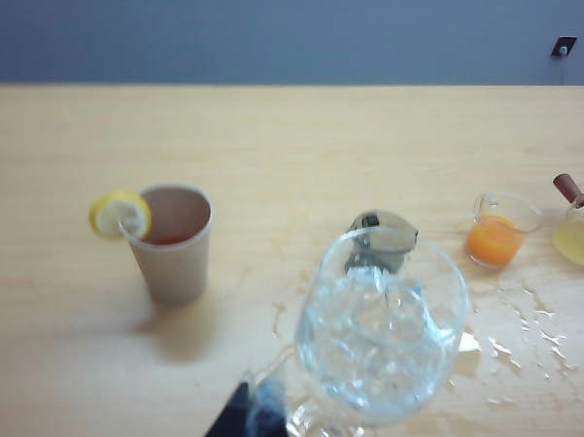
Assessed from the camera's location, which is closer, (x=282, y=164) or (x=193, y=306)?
(x=193, y=306)

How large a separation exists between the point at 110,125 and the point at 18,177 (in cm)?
13.5

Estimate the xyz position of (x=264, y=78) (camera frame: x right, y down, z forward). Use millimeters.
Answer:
(-102, -528, 1670)

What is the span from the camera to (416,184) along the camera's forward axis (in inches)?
22.01

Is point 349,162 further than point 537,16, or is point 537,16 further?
point 537,16

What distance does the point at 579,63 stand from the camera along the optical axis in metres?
1.989

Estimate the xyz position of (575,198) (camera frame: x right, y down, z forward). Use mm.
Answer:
(318, -22, 494)

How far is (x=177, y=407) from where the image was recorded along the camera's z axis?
33.7 centimetres

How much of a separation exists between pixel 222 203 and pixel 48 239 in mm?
178

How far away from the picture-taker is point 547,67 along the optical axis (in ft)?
6.480

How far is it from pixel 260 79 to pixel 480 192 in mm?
1267

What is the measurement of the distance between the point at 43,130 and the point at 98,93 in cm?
10.9

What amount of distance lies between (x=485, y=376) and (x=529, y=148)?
0.396 meters

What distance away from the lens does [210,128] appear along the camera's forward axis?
0.611 meters

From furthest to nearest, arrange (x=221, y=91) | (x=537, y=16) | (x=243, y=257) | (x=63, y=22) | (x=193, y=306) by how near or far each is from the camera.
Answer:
1. (x=537, y=16)
2. (x=63, y=22)
3. (x=221, y=91)
4. (x=243, y=257)
5. (x=193, y=306)

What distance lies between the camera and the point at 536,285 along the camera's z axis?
455 millimetres

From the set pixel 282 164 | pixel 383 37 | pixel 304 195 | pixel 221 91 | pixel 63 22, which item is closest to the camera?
pixel 304 195

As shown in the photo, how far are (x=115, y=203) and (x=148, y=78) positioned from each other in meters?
1.445

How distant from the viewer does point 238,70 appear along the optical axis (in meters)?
1.642

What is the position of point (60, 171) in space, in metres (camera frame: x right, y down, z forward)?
(-0.270, -0.055, 0.522)

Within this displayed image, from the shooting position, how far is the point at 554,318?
42.7cm

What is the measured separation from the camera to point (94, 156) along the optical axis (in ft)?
1.793
